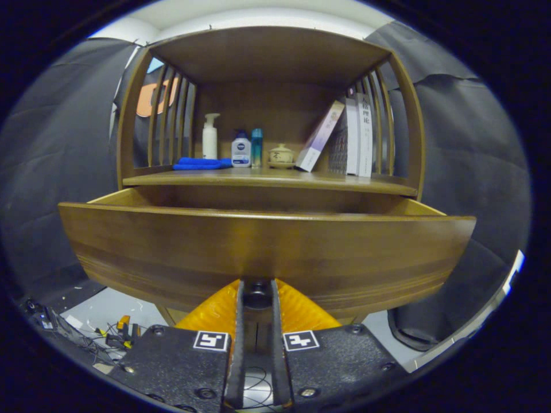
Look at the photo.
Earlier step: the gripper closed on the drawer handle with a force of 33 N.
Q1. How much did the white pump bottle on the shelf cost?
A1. Can't tell from the photo.

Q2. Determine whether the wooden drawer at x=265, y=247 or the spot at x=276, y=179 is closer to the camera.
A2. The wooden drawer.

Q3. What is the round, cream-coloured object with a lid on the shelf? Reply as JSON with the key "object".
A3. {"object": "small lidded pot"}

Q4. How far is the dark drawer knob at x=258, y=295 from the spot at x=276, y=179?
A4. Around 19 cm.

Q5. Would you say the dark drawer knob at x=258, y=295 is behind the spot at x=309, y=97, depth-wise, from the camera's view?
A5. No.

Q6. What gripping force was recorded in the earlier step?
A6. The recorded gripping force was 33 N.

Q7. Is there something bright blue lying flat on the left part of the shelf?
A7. Yes, there is.

